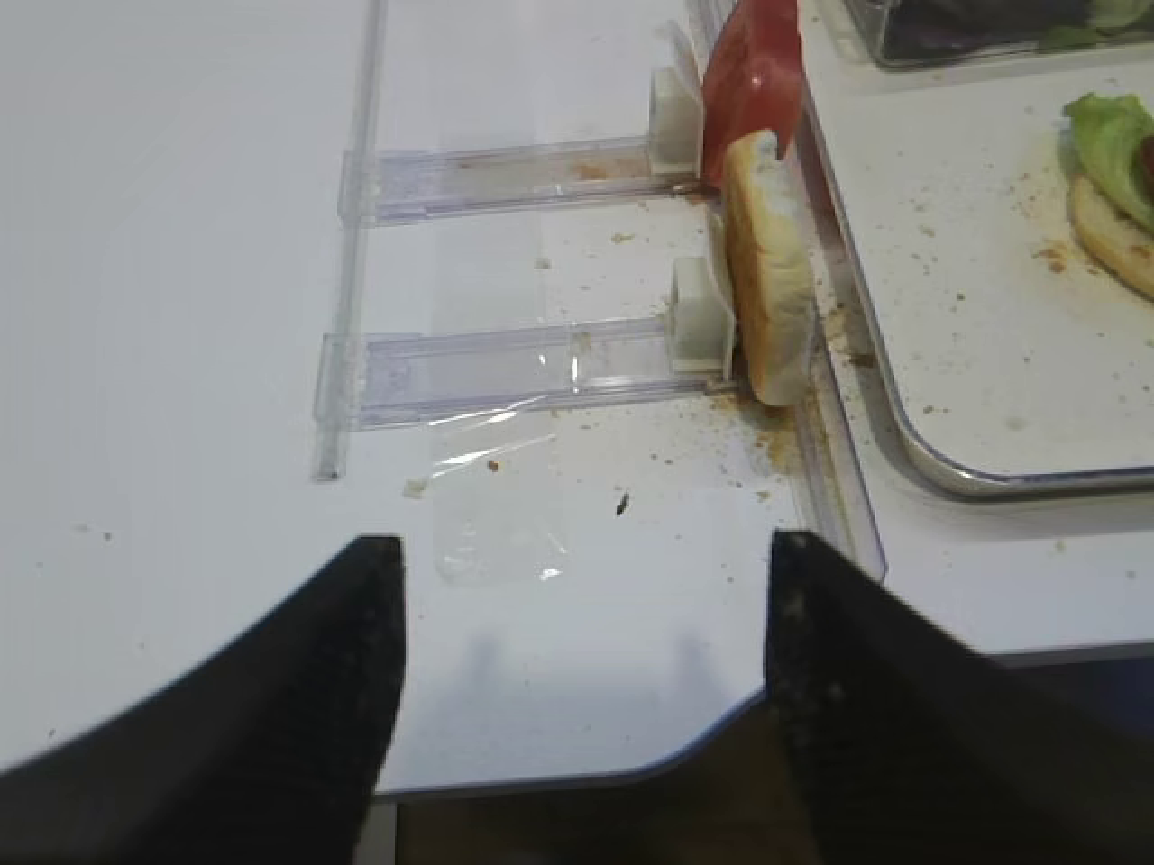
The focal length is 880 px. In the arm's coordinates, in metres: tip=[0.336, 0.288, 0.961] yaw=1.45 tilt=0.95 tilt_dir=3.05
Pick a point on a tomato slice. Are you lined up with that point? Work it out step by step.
Tomato slice: pixel (749, 81)
Where the gripper would land, going straight down: (605, 789)
Error right in the picture ~ 0.060 m
Error up in the picture ~ 0.230 m
Picture right, in the arm's axes = (cos(yaw), sin(yaw)) = (cos(1.45), sin(1.45)) = (0.121, 0.993)
Picture up, in the arm's axes = (-sin(yaw), cos(yaw)) = (-0.993, 0.121)
Move = error right * picture right + error up * picture up = 0.060 * (0.121, 0.993) + 0.230 * (-0.993, 0.121) = (-0.221, 0.087) m
New position = tip + move = (0.336, 0.288) + (-0.221, 0.087) = (0.115, 0.375) m
Length of the move = sqrt((-0.221)**2 + 0.087**2) = 0.238 m
Lined up (within 0.02 m)? 0.238 >= 0.02, so no
